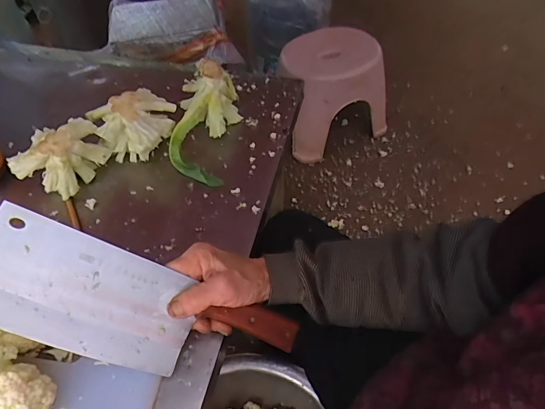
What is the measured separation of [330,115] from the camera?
1.204 meters

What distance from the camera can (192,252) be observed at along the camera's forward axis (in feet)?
1.211

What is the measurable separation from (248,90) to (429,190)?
755 mm

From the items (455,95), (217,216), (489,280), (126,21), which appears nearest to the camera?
(489,280)

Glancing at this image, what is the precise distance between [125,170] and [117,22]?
955mm

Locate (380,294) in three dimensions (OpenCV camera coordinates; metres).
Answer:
(0.108, 0.090, 0.387)

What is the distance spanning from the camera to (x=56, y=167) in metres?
0.495

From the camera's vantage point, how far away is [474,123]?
4.411 feet

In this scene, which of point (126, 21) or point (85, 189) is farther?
point (126, 21)

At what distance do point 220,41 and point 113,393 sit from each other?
112.3cm

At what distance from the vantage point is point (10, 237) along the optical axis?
31.6 cm

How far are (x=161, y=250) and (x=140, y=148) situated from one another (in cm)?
13.6

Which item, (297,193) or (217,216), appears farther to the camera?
(297,193)

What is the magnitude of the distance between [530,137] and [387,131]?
1.465ft

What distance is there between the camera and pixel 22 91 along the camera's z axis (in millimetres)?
814

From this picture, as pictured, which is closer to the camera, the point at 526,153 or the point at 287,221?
the point at 287,221

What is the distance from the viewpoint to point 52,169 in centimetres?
50.1

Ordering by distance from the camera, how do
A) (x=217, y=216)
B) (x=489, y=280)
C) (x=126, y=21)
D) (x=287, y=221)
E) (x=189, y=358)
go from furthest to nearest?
(x=126, y=21) → (x=287, y=221) → (x=217, y=216) → (x=189, y=358) → (x=489, y=280)

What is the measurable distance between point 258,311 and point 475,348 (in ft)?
0.632

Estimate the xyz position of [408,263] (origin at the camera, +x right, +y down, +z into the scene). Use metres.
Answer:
(0.135, 0.058, 0.385)

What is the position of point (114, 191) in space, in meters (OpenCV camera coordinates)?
(-0.218, -0.018, 0.536)

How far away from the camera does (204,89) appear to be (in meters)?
0.550

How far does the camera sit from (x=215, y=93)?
56.1 cm
